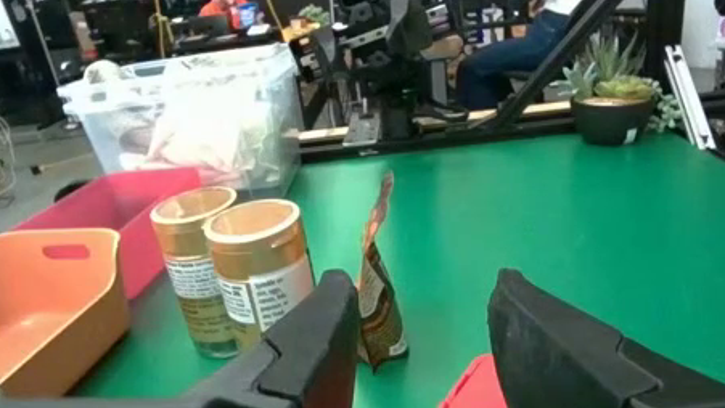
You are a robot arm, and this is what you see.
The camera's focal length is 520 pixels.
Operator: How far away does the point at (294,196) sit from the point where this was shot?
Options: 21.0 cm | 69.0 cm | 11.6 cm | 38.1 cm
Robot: 69.0 cm
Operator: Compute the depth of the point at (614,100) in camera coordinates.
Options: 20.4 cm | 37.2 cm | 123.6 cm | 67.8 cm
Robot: 67.8 cm
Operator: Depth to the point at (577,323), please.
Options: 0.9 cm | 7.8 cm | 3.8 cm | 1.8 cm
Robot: 7.8 cm
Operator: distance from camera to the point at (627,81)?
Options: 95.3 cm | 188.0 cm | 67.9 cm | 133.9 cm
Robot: 67.9 cm
